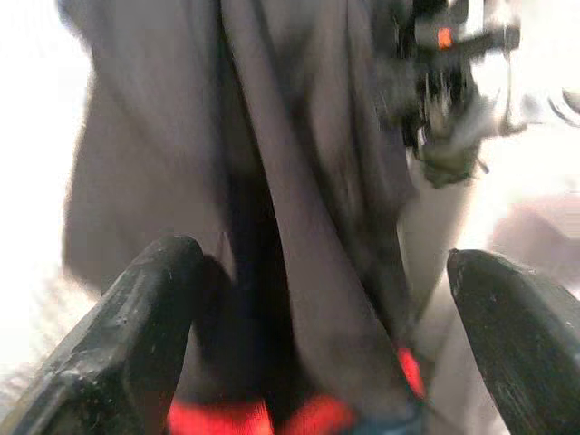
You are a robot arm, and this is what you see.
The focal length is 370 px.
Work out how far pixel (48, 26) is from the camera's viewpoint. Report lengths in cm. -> 15.2 centimeters
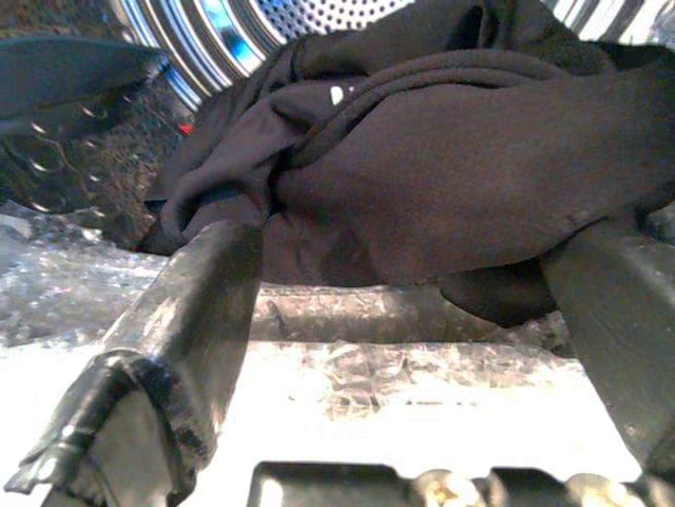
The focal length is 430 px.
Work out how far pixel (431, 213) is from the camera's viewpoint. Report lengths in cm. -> 11.0 centimeters
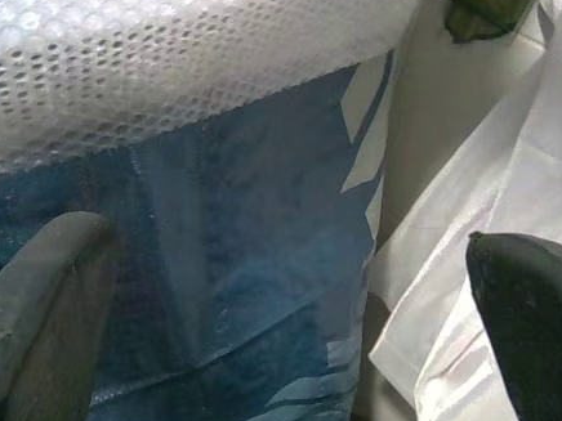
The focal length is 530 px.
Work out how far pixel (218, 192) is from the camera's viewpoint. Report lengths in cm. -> 34.4 centimeters
